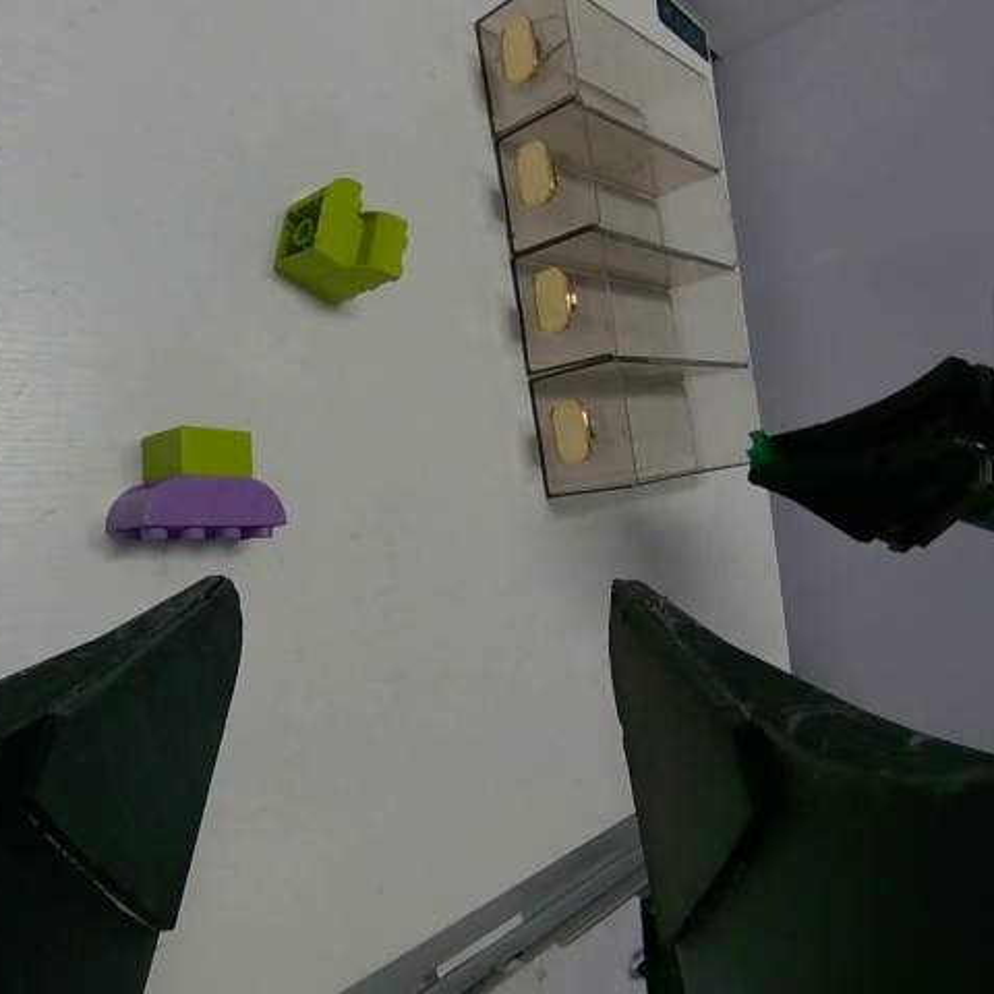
### Please work out how wide the green lego at (x=338, y=249) is. (in cm) Number only.
4.5

### How much is the distance from the yellow-green brick at (x=183, y=450) to the green lego at (x=338, y=249)? (in cm) Number only.
12.8

### Measure longest side of the green lego at (x=338, y=249). (in cm) Number only.
6.5

### Quick one: depth of the yellow-green brick? (in cm) Number only.
30.9

